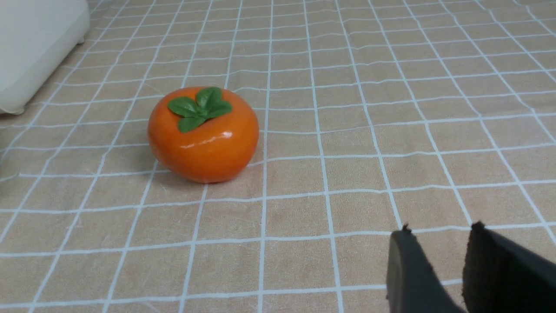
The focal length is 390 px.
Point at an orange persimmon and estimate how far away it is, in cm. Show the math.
Position in the image: (203, 123)
Edge pixels: (147, 134), (259, 134)
Span in the image = 259 - 147 = 112 px
Real span ≈ 8.3 cm
Depth = focal length × real span / span in the image = 390 × 8.3 / 112 = 28.9 cm
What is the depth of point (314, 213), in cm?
28.6
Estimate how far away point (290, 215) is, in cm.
28.7
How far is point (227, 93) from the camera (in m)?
0.314
